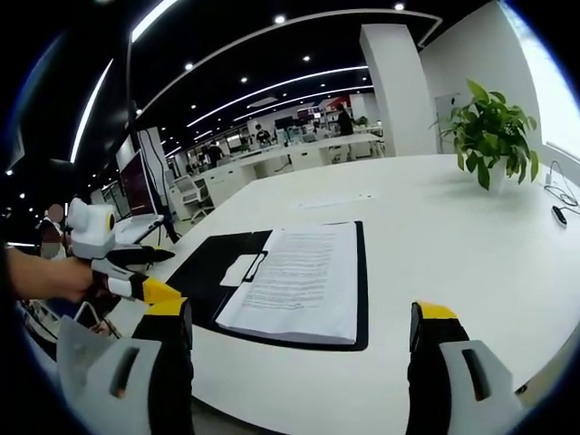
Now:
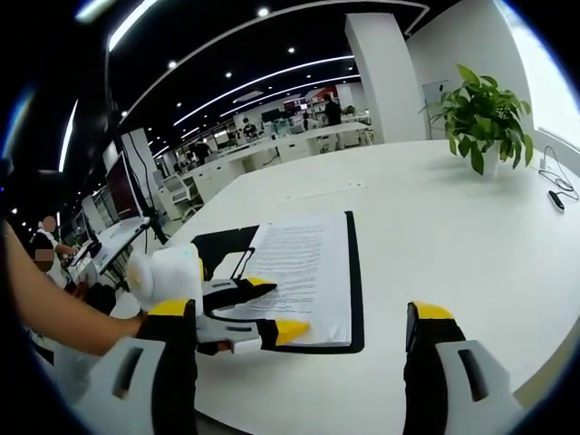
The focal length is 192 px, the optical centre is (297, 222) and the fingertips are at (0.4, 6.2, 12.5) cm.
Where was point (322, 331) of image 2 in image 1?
[328, 330]
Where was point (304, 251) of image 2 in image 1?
[315, 256]
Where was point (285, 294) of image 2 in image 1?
[296, 294]
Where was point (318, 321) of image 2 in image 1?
[325, 320]
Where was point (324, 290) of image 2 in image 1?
[333, 292]
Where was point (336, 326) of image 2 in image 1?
[342, 326]
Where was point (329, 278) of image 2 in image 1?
[338, 281]
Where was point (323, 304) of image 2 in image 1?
[330, 305]
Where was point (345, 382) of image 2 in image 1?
[348, 378]
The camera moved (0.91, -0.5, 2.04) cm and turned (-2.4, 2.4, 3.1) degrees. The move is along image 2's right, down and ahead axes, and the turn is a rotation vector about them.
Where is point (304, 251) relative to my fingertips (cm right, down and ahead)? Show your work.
Same point in image 1: (315, 256)
Lens distortion: small
Corrected for the turn = (315, 256) rotated by (2.4, -2.4, -3.1) degrees = (308, 247)
Parallax in x = 308 − 304 = 4 px, too small to triangulate
Depth by eye ≈ 34.2 cm
Right of the camera ≈ 1.4 cm
Down from the camera ≈ 5.3 cm
From the fingertips = (right, down, depth) − fingertips = (1.4, 5.3, 34.2) − (0.4, 6.2, 12.5) = (1.0, -0.9, 21.7) cm
Would closing now pinch that exact spot? no
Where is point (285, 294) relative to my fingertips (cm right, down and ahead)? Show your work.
Same point in image 1: (296, 294)
Lens distortion: small
Corrected for the turn = (296, 294) rotated by (2.4, -2.4, -3.1) degrees = (292, 285)
Parallax in y = 285 − 294 = -9 px, too small to triangulate
Depth by eye ≈ 26.3 cm
Right of the camera ≈ -1.7 cm
Down from the camera ≈ 10.5 cm
From the fingertips = (right, down, depth) − fingertips = (-1.7, 10.5, 26.3) − (0.4, 6.2, 12.5) = (-2.1, 4.3, 13.8) cm
Would closing now pinch that exact spot? no
